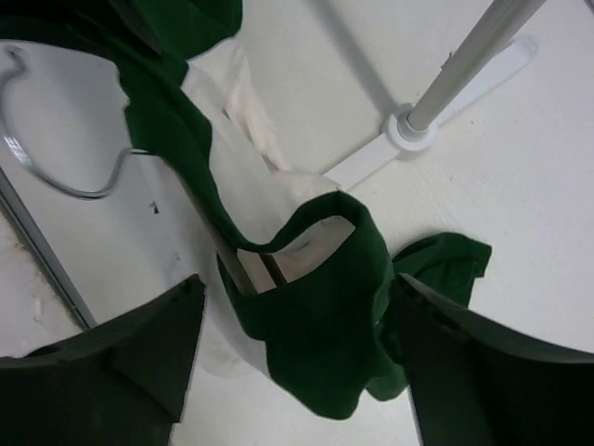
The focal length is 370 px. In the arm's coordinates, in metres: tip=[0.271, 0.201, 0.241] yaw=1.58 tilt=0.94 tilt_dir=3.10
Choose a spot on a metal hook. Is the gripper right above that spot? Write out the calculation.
Metal hook: pixel (19, 72)
Spot straight below the gripper: (283, 268)
Error right in the picture ≈ -0.288 m
Error up in the picture ≈ 0.217 m
Picture right, in the arm's axes = (cos(yaw), sin(yaw)) = (cos(1.58), sin(1.58)) = (-0.009, 1.000)
Picture up, in the arm's axes = (-sin(yaw), cos(yaw)) = (-1.000, -0.009)
Move = error right × picture right + error up × picture up = -0.288 × (-0.009, 1.000) + 0.217 × (-1.000, -0.009) = (-0.214, -0.290) m
Target = tip + move = (0.271, 0.201) + (-0.214, -0.290) = (0.057, -0.089) m
Length of the move = √((-0.214)² + (-0.290)²) = 0.360 m
Lined up (within 0.02 m)? 0.360 ≥ 0.02, so no
